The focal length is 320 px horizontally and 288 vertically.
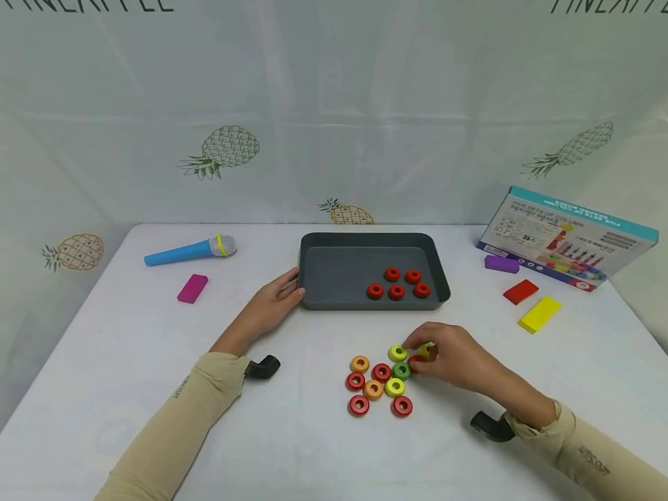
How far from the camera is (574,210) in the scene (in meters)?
0.528

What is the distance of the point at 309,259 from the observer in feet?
2.103

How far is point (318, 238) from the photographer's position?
2.135 feet

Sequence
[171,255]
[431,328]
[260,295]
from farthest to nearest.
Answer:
1. [171,255]
2. [260,295]
3. [431,328]

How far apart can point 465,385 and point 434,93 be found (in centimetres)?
44.0

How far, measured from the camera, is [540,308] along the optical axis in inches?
22.65

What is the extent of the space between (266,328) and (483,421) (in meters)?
0.329

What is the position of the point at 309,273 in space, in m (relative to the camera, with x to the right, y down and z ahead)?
(-0.049, 0.051, 0.623)

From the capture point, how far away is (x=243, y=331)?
1.528 ft

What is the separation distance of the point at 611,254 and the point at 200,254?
2.397 ft

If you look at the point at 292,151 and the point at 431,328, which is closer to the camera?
the point at 431,328

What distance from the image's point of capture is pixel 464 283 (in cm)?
60.9

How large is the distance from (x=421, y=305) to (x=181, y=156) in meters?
0.511

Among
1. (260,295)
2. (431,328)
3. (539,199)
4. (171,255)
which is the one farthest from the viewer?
(171,255)

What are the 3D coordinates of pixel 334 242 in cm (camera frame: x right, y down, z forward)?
(0.1, -1.8, 65.9)

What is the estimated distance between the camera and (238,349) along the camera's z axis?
1.504 feet

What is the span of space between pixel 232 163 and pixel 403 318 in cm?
43.3

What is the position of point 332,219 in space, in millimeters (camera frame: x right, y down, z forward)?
(-4, -77, 713)

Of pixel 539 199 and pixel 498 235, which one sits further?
pixel 498 235

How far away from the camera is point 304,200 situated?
2.168 feet

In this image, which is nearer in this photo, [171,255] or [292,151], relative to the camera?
[292,151]

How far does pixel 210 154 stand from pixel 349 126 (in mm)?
242

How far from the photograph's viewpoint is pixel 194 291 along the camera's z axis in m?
0.583
